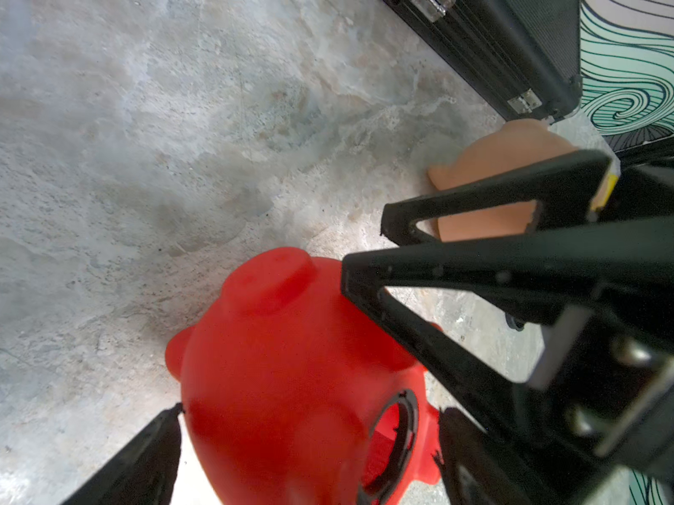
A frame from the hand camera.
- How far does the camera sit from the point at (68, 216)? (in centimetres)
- It's about 12.7 cm away.
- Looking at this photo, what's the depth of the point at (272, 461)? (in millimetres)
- Around 79 mm.
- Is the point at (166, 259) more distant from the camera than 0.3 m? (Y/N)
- N
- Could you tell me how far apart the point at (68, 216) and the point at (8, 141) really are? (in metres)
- Around 0.039 m.
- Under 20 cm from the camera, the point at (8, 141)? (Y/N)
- Y
